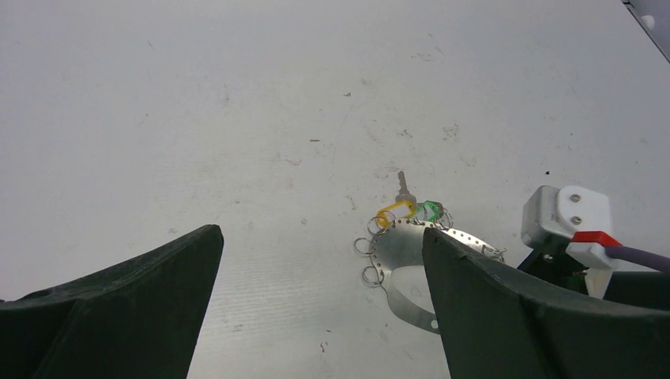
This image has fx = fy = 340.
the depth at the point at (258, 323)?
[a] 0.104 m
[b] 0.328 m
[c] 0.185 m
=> b
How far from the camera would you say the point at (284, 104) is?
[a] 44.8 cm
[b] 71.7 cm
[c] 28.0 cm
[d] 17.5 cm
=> a
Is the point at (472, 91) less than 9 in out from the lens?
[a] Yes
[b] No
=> b
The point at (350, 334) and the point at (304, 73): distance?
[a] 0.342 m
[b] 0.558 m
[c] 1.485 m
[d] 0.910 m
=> a
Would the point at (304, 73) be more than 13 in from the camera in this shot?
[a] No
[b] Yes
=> b
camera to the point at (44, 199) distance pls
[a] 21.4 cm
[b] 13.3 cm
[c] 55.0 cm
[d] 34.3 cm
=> d
